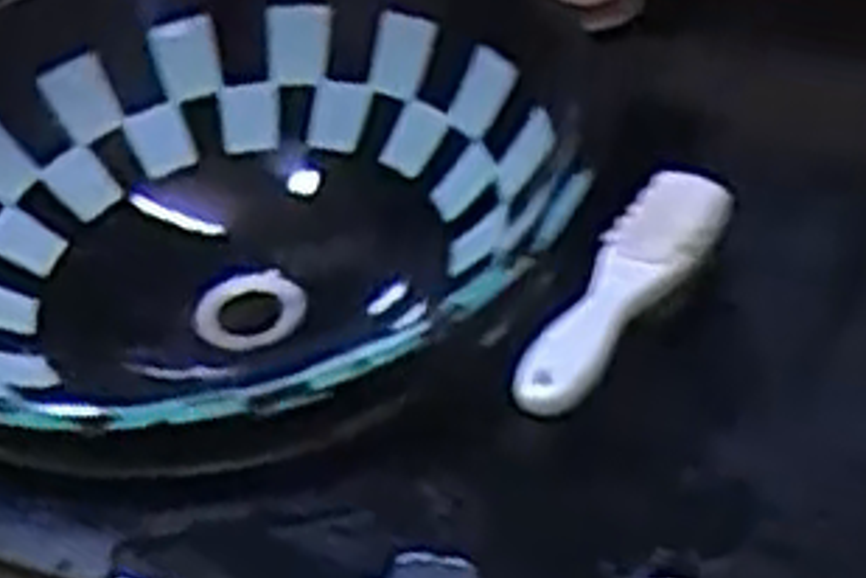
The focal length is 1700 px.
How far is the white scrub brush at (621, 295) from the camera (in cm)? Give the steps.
Edges: (713, 180), (516, 405)
Physical span across the line of sight ≈ 13.5 cm
Span in pixels = √((713 − 516)² + (405 − 180)²) = 299 px
Depth = focal length × physical span / span in pixels = 1700 × 13.5 / 299 = 76.8 cm
